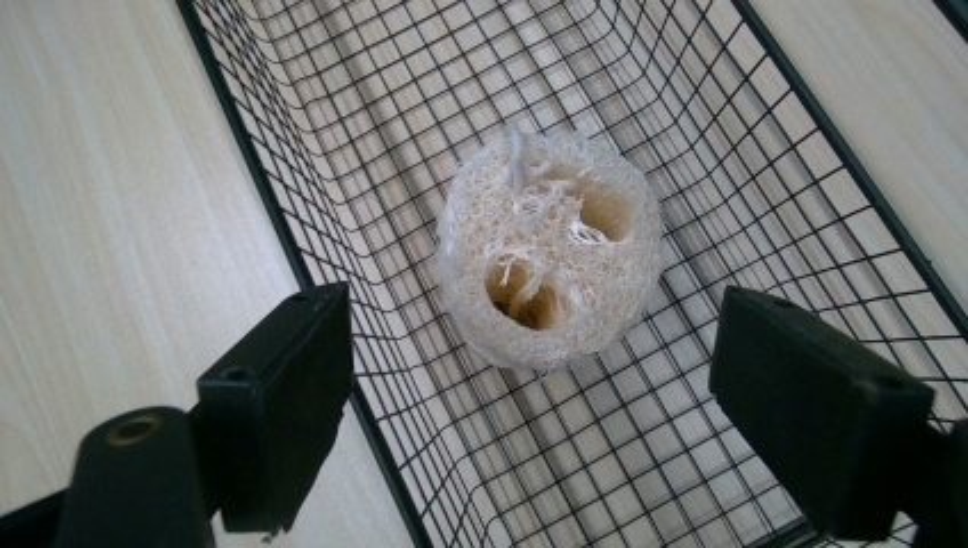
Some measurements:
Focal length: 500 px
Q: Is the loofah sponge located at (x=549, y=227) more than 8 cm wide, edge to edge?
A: no
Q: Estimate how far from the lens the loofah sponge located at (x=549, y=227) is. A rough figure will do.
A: 13 cm
